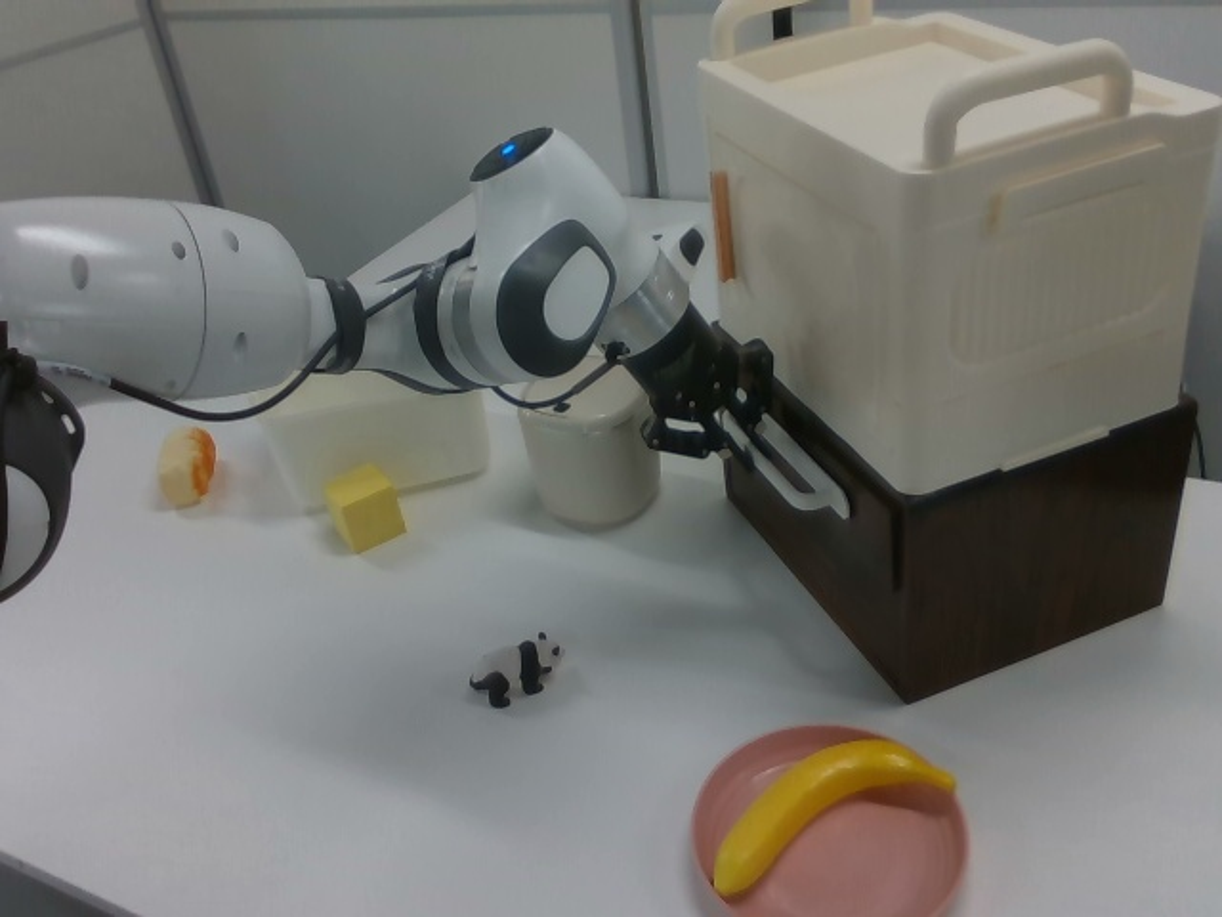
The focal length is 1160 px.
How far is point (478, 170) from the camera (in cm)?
81.3
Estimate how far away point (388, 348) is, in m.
0.83
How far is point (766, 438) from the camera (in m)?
1.00
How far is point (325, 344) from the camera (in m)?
0.79
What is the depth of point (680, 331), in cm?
89.6
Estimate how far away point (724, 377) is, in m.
0.95
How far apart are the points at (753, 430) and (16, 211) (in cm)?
59.9
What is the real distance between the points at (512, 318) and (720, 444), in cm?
28.1
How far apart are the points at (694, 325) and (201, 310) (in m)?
0.41
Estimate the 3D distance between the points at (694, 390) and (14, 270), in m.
0.54
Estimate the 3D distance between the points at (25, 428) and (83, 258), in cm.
9.2
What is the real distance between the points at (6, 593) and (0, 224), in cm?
17.4
